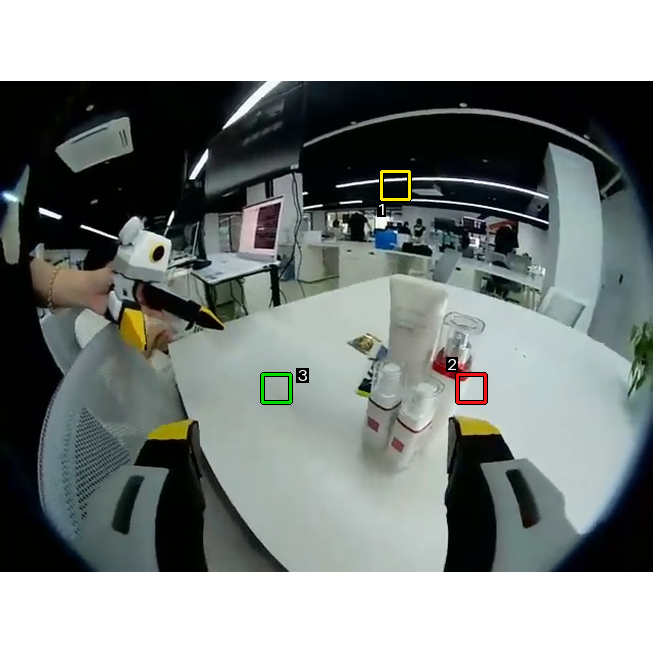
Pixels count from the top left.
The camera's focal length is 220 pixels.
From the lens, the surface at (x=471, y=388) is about 30 centimetres away.
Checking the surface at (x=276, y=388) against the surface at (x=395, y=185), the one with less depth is the surface at (x=276, y=388).
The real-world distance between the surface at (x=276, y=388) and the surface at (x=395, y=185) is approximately 593 centimetres.
